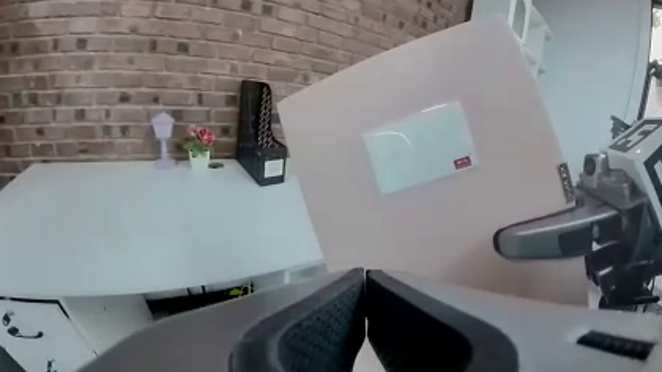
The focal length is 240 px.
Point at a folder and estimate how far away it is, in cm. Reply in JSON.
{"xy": [427, 174], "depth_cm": 19.3}
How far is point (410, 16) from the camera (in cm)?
112.2
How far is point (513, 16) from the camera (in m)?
1.122
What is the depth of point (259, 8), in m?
0.747
